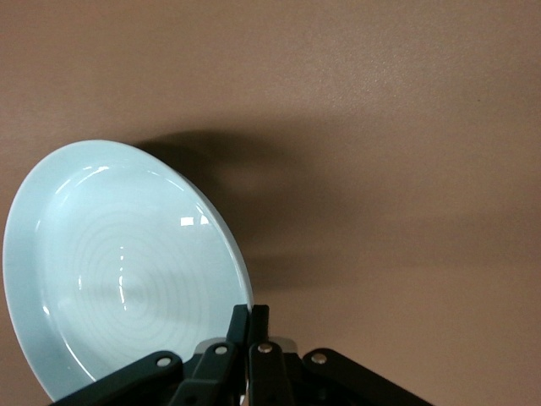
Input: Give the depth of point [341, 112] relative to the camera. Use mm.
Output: 200
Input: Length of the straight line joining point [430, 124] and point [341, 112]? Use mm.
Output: 54
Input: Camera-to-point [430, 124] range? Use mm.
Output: 198
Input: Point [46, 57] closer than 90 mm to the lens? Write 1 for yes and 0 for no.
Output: 0
